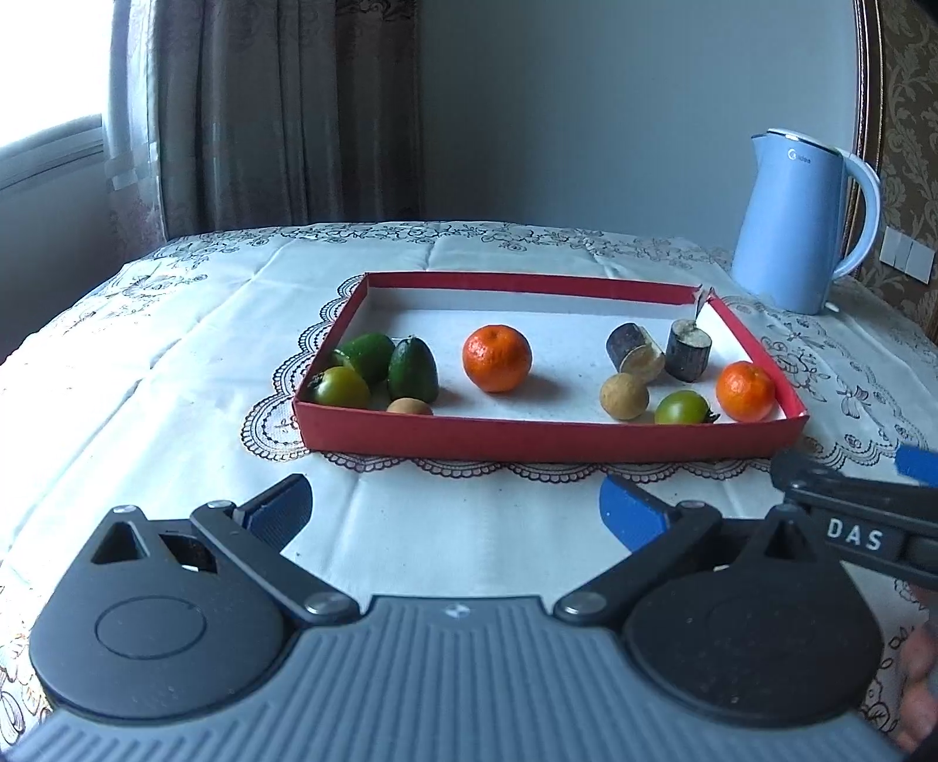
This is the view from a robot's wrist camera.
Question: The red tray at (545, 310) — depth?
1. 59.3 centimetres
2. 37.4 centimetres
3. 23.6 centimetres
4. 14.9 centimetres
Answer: 2

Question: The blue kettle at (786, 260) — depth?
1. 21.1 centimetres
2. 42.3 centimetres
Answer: 2

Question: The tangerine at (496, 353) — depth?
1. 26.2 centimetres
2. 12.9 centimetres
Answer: 1

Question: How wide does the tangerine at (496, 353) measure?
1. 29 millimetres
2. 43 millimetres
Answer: 2

